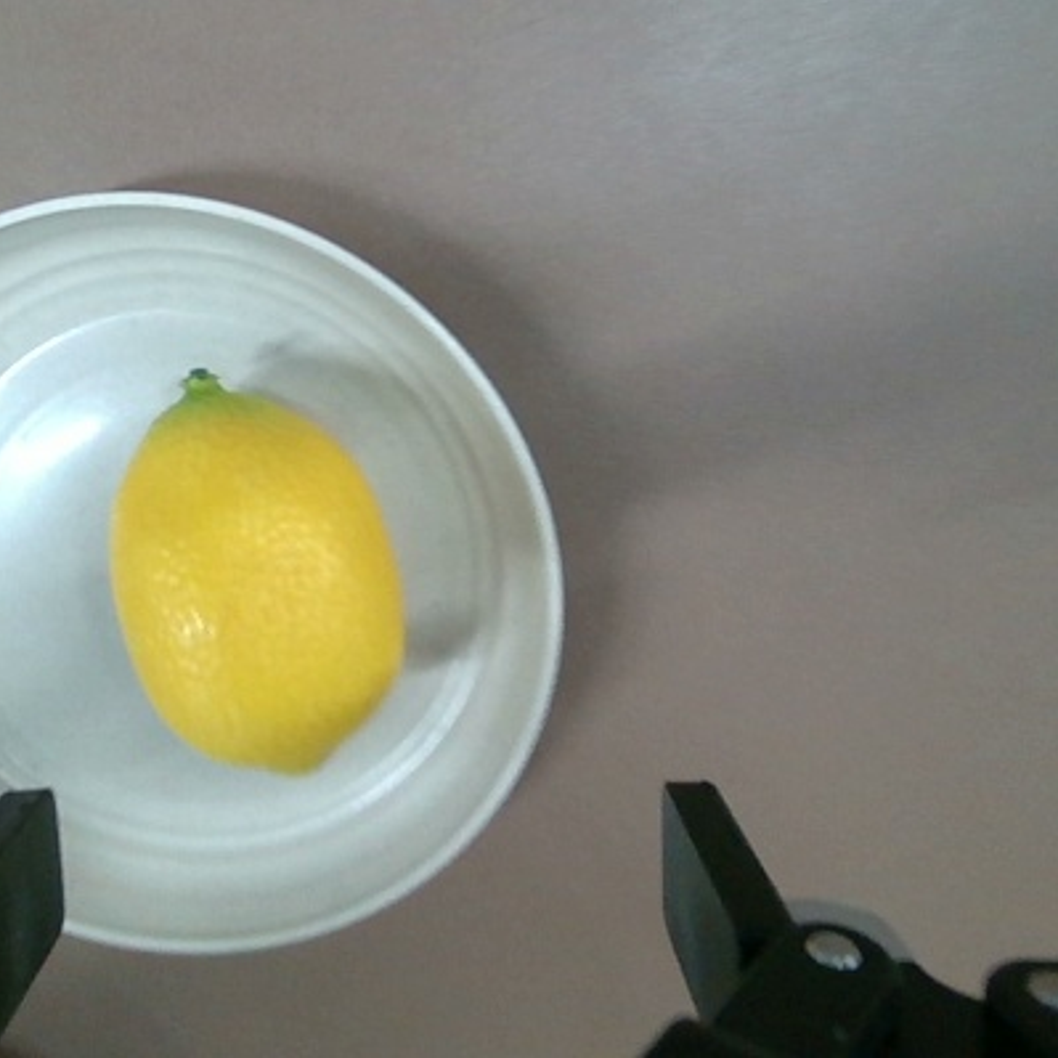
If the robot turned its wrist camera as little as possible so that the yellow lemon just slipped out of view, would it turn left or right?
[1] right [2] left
1
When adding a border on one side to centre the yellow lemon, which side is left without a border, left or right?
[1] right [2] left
1
